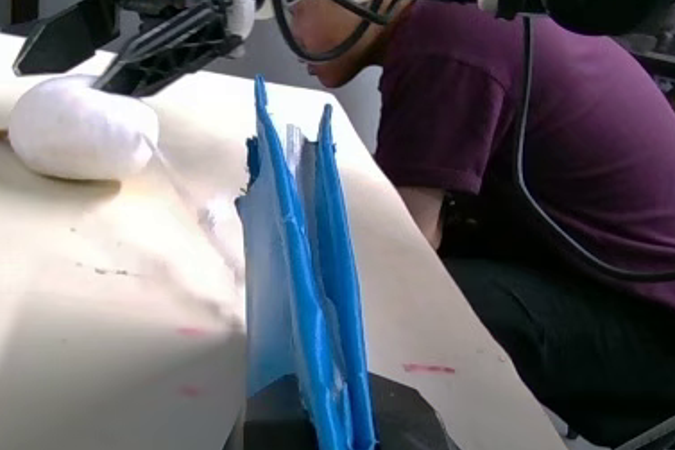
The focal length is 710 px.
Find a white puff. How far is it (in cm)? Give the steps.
Location: (77, 131)
Edge pixels: (9, 122), (158, 132)
Apparent size = sqrt((158 - 9)^2 + (132 - 122)^2) = 149 px
Real size: about 6.8 cm
Distance from the camera = focal length * real size / apparent size = 710 * 6.8 / 149 = 32.4 cm
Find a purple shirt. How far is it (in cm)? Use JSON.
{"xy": [615, 171], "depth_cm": 86.9}
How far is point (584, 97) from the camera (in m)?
0.839
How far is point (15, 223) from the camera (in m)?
0.289
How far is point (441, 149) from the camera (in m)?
0.854
